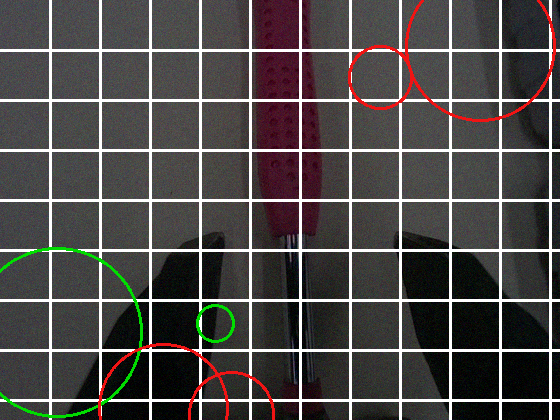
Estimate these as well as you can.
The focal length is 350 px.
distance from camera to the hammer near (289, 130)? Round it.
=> I'd say 0.11 meters.
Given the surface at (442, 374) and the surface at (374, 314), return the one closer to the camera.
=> Closer: the surface at (442, 374)
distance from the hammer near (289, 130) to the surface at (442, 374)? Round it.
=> Around 0.08 meters, point to point.
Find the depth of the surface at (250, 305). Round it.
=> It's about 0.11 meters away.
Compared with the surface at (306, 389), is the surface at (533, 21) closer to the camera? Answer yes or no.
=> no
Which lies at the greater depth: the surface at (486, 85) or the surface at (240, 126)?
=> The surface at (486, 85).
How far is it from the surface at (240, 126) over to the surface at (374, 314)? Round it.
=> Somewhere around 0.08 meters.
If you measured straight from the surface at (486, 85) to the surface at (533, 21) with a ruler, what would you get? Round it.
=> That's roughly 0.03 meters.
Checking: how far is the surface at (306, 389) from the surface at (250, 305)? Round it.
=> I'd say 0.03 meters.
